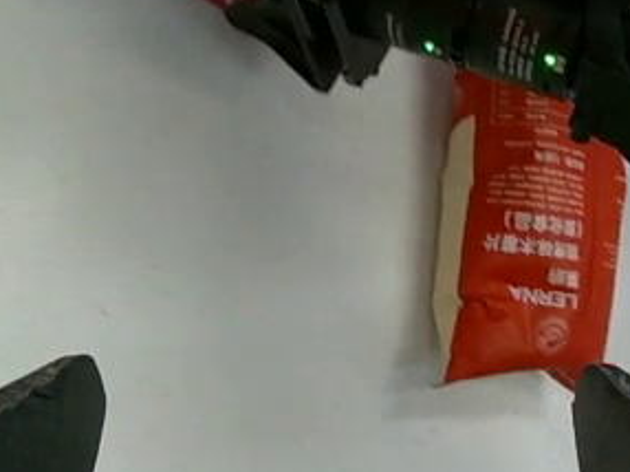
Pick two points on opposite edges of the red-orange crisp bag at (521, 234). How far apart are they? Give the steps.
True span ≈ 12.6 cm
Endpoints: (442, 225), (617, 245)
Span in the image = sqrt((617 - 442)^2 + (245 - 225)^2) = 176 px
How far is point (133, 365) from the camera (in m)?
0.44
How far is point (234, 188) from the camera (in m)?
0.49
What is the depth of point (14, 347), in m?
0.40
